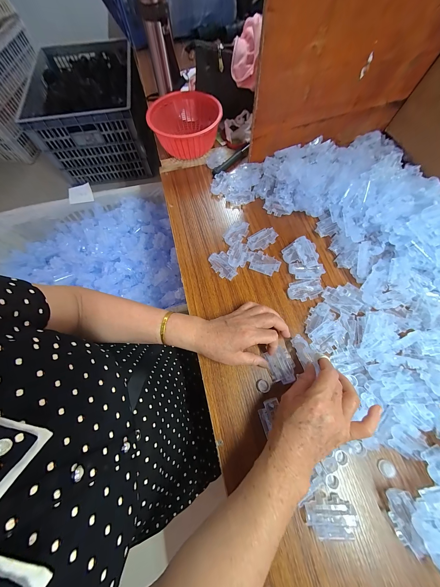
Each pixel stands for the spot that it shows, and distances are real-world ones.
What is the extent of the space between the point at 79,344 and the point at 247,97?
71.0 cm

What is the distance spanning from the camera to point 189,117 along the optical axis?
585 mm

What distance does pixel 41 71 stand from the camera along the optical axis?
150.6cm

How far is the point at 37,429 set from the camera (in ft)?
0.494

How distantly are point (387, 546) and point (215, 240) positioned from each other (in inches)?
22.06

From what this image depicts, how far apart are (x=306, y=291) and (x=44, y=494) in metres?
0.428

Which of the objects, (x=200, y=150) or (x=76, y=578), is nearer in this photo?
(x=76, y=578)

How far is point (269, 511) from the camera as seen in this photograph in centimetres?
22.4

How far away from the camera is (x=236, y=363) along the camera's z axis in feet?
1.089

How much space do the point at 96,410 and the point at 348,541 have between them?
1.233 feet

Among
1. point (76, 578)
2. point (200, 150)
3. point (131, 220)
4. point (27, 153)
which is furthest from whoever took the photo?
point (27, 153)

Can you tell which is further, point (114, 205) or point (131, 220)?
point (114, 205)

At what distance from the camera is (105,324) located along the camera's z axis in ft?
1.039

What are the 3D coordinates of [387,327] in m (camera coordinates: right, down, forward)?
(0.292, 0.059, 0.348)

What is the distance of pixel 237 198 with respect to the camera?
0.495 metres

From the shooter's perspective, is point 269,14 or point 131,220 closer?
point 269,14

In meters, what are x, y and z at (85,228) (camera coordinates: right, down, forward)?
(-0.595, -0.287, 0.880)

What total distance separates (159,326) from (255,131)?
0.486 metres

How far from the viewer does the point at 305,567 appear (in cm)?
26.8

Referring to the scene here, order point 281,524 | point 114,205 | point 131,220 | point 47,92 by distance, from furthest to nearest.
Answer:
point 47,92, point 114,205, point 131,220, point 281,524

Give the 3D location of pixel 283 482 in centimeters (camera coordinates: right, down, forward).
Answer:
(7.6, 22.3, 23.5)

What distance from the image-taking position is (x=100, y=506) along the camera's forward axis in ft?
0.591

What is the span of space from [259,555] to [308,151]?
0.712 metres
